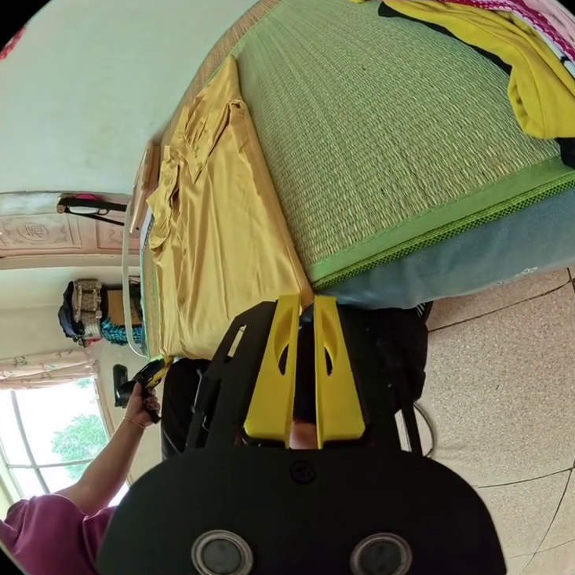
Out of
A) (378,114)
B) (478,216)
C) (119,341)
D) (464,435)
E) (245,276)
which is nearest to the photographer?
(478,216)

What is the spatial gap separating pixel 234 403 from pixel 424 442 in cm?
98.0

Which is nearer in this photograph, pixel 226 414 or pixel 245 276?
pixel 226 414

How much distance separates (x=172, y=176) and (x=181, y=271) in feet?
1.391

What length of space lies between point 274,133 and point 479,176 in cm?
27.9

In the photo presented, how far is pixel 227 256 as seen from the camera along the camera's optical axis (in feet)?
1.193

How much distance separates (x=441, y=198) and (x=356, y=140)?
0.357 ft

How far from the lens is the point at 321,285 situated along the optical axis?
214mm

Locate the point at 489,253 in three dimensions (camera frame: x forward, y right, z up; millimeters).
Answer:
(127, 160, 30)

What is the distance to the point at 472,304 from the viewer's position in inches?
21.80

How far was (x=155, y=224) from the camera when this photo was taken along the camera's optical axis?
0.788m

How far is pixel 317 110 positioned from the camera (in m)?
0.229

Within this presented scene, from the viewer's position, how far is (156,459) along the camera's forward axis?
2368mm

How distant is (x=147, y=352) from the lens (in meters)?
1.020

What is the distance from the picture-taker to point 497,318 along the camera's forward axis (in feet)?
1.607

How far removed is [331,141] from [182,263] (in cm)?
47.1

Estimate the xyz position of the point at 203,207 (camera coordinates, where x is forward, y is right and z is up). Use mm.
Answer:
(456, -188, 177)

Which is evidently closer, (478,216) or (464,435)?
(478,216)

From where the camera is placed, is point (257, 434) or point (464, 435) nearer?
point (257, 434)

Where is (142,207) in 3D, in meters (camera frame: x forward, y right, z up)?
(0.967, -0.752, 0.415)

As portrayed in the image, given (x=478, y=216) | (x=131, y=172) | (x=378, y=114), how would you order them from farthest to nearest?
(x=131, y=172), (x=378, y=114), (x=478, y=216)

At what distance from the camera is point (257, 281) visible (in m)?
0.289

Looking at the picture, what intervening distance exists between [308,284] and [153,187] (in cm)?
107.6
